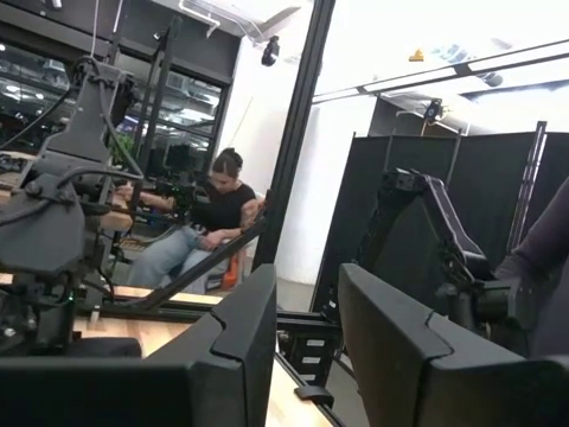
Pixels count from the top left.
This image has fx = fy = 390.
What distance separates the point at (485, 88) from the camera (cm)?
about 322.9 centimetres
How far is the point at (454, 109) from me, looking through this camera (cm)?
about 360.6 centimetres
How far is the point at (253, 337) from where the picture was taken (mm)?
about 65 millimetres
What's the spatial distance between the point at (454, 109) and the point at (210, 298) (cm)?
about 345.1 centimetres
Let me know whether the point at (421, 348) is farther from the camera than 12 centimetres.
no
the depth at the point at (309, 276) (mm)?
about 3630 millimetres
